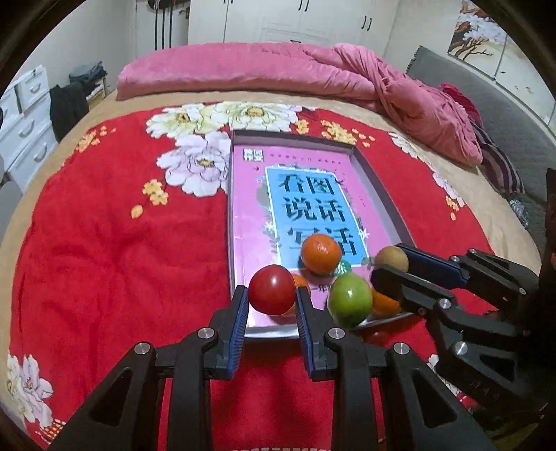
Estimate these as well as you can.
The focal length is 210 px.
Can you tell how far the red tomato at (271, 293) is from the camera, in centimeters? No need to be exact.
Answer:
11 cm
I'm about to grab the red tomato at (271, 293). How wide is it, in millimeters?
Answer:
26 mm
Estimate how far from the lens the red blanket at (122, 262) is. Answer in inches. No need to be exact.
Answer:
8 in
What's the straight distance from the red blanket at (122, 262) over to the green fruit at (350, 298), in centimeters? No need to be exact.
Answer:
24 cm
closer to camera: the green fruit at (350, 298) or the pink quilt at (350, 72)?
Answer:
the green fruit
